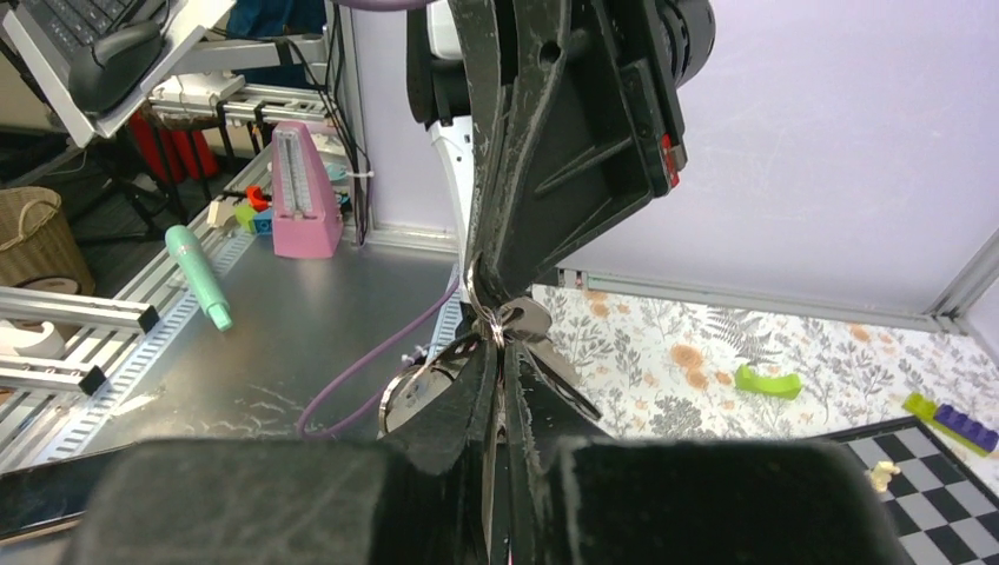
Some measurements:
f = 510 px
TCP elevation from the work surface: 41.6 centimeters
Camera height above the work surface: 53.0 centimeters
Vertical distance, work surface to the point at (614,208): 42.7 centimeters
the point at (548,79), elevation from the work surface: 47.1 centimeters
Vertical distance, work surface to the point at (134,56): 35.3 centimeters
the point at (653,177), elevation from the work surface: 43.7 centimeters
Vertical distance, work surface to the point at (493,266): 43.0 centimeters
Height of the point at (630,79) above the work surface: 46.7 centimeters
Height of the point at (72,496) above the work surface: 1.7 centimeters
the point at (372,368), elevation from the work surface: 0.0 centimeters
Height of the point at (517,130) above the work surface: 45.7 centimeters
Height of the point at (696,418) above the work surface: 0.0 centimeters
